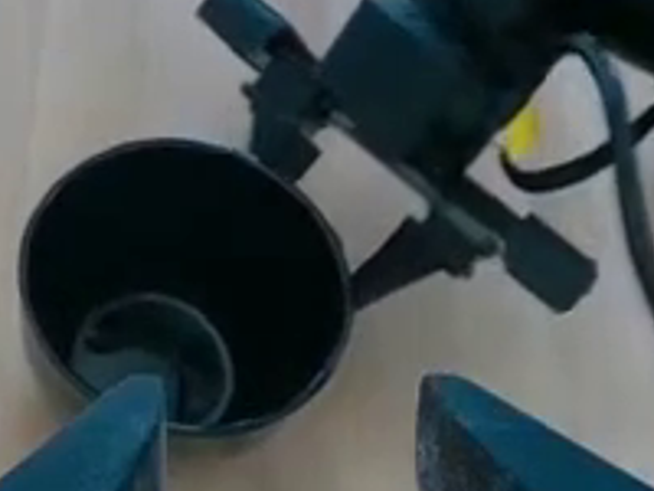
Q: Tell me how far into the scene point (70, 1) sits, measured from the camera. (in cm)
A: About 50.1 centimetres
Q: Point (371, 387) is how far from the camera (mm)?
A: About 447 millimetres
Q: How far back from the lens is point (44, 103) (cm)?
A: About 46.6 centimetres
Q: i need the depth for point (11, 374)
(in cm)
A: About 39.9 centimetres
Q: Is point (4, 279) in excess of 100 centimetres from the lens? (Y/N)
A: N
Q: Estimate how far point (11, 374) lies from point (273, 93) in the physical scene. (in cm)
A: About 14.8 centimetres
